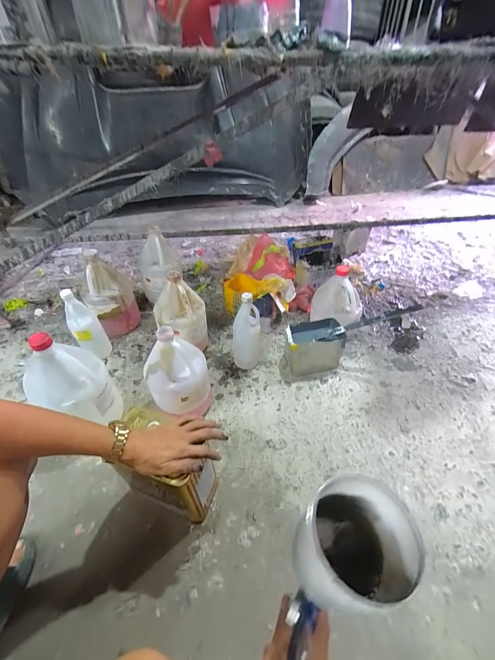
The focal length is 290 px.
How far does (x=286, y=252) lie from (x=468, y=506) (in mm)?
993

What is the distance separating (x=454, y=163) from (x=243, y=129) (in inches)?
71.71

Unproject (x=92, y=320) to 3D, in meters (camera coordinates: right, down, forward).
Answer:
(-0.483, -0.028, 0.904)

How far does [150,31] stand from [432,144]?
1.81 m

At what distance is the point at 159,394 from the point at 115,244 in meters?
1.05

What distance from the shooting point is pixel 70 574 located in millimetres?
578

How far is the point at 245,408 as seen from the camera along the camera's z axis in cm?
83.2

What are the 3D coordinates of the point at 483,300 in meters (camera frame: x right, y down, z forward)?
(0.933, -0.116, 1.148)

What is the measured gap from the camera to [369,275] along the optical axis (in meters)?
1.25

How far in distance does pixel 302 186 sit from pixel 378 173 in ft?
2.04

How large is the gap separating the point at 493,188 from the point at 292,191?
1382 millimetres

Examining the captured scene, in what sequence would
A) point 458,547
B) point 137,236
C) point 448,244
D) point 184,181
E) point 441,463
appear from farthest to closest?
point 184,181 → point 448,244 → point 137,236 → point 441,463 → point 458,547

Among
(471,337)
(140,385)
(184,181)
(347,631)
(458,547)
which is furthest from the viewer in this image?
(184,181)

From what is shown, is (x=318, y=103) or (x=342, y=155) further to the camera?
(x=342, y=155)

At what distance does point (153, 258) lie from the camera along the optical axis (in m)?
1.03

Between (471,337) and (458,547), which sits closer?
(458,547)

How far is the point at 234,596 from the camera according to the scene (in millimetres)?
544

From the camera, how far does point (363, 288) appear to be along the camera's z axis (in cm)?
120.7

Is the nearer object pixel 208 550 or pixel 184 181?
pixel 208 550

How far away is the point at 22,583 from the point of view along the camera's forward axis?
1.781 feet

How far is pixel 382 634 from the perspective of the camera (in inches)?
19.92

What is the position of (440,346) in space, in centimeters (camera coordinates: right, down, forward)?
(65.3, 5.5, 98.1)

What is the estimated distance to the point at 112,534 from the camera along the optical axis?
2.034ft
